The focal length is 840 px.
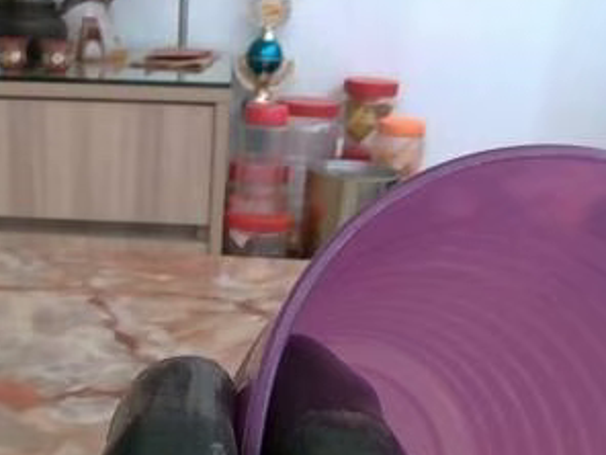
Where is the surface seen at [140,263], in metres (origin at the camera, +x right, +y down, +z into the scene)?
(-0.173, 0.038, 0.864)

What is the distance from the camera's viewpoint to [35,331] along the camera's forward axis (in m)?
0.672

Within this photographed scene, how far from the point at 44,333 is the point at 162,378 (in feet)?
2.054

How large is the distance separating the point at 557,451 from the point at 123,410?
8.8cm

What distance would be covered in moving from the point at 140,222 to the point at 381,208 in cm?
95.9

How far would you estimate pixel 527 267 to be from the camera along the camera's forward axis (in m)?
0.128

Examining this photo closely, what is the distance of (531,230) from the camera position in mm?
117

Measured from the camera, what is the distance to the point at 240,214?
1.263 meters

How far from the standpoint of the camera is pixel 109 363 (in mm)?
624

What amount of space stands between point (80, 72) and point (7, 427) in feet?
2.060

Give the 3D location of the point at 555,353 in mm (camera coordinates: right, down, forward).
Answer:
(40, 21, 139)

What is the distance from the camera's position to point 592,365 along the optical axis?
0.444 feet

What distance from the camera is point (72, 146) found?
99.7 centimetres

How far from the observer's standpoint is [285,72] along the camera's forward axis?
155.2cm

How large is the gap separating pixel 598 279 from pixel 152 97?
909 mm

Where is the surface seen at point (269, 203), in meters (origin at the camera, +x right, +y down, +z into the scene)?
(-0.054, -0.034, 1.262)

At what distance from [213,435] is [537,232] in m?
0.063

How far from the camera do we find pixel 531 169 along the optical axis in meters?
0.098
